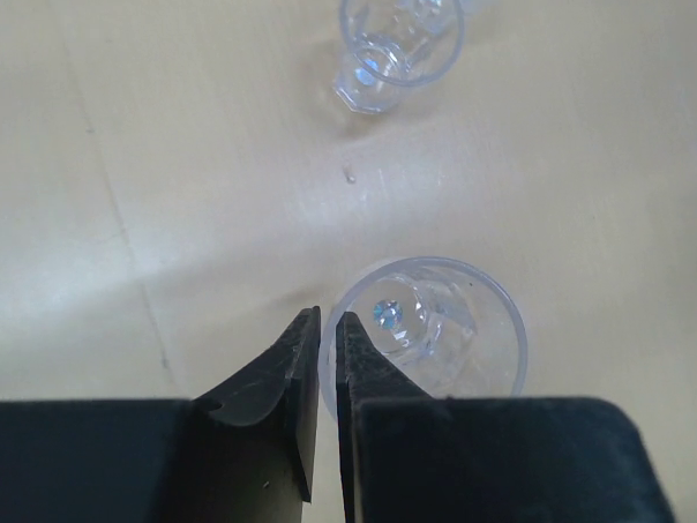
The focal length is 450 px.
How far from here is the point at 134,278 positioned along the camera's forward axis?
259mm

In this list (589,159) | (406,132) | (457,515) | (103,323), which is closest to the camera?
(457,515)

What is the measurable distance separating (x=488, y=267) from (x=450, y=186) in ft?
0.198

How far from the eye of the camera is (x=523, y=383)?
1.011 feet

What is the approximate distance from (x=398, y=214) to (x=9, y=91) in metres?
0.232

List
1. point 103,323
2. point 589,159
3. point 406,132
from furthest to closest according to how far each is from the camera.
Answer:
1. point 589,159
2. point 406,132
3. point 103,323

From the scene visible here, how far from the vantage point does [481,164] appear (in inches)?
12.04

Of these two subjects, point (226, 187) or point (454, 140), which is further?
point (454, 140)

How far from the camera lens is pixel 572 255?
1.049 feet

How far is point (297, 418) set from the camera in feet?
0.254

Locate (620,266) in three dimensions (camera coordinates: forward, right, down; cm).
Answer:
(32.8, 19.9, 0.3)

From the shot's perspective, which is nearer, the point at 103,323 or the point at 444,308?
the point at 103,323

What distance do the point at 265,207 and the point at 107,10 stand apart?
0.142 m

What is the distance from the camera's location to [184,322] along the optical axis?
26.5cm

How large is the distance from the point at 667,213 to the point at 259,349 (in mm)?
314

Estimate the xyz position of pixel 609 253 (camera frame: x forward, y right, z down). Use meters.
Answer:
(0.326, 0.190, -0.006)

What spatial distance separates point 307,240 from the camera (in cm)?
28.1

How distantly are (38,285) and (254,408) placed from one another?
23.7 cm

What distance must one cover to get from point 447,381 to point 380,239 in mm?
117

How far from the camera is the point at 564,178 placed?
319mm

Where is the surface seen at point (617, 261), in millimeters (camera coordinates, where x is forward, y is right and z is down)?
(327, 197, 0)

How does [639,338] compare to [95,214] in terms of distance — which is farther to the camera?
[639,338]

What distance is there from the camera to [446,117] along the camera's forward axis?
30.1 centimetres
